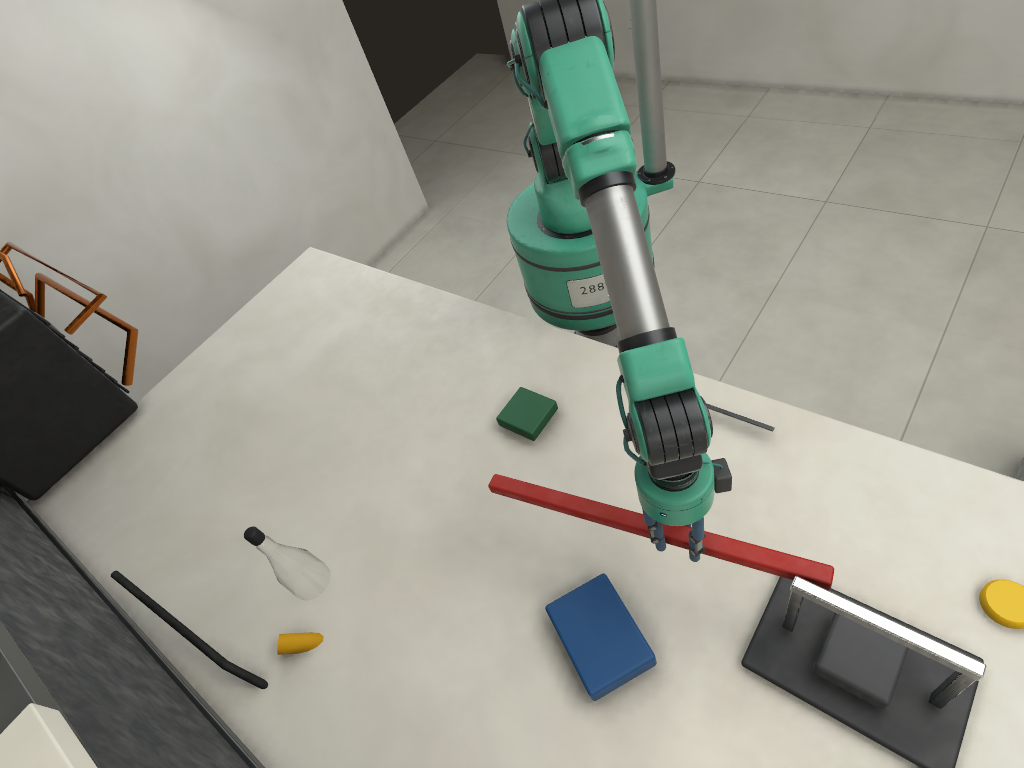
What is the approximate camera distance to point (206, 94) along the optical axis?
238.5 cm

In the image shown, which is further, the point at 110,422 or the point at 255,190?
the point at 255,190

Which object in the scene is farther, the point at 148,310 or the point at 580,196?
the point at 148,310

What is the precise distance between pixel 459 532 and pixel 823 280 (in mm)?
1969

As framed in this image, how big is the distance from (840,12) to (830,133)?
560 millimetres

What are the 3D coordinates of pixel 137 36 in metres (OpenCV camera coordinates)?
(-1.305, -1.211, 2.146)

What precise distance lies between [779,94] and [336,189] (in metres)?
2.427

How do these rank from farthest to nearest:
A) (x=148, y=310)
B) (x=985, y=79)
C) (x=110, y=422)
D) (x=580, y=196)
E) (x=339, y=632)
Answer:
1. (x=985, y=79)
2. (x=148, y=310)
3. (x=110, y=422)
4. (x=339, y=632)
5. (x=580, y=196)

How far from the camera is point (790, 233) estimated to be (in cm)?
267.9

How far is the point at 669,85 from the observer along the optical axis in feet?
12.175

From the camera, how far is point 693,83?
365.7cm

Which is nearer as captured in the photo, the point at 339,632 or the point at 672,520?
the point at 672,520

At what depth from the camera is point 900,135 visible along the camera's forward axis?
2902 millimetres

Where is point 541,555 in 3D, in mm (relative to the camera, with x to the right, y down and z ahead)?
(55, 321, 1154)

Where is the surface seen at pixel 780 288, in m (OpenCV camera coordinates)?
(1.089, -0.387, 2.498)

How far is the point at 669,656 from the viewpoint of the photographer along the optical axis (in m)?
0.991

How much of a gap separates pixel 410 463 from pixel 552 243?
0.591 meters

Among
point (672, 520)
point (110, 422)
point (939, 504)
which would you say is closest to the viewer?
point (672, 520)

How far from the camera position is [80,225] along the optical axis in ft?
7.194

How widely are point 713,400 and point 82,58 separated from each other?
228.7 cm

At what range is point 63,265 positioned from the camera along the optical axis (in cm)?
219.1

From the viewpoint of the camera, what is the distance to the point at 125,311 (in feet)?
7.891

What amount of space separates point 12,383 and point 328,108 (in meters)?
1.887
